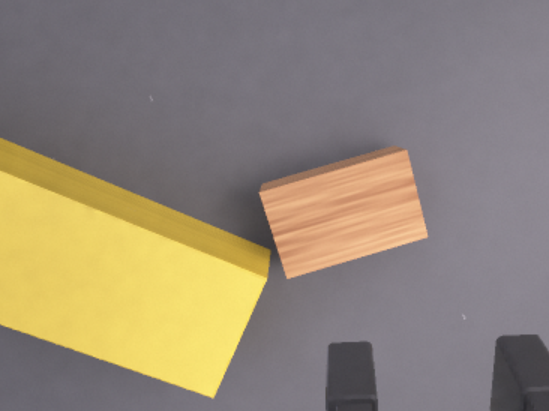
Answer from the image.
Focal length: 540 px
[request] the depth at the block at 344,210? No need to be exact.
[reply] about 225 millimeters
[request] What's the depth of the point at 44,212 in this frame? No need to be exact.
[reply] about 209 millimeters
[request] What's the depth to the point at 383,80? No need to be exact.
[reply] about 243 millimeters
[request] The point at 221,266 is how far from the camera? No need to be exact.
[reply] about 211 millimeters
